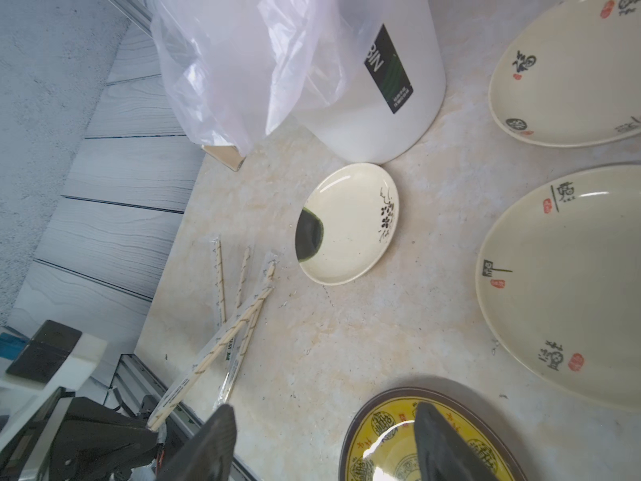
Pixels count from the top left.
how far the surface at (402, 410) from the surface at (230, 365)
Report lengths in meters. 0.26
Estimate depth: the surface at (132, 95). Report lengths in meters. 0.65
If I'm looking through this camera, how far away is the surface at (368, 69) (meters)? 0.24
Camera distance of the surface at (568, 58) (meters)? 0.24
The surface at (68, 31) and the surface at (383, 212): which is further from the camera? surface at (68, 31)
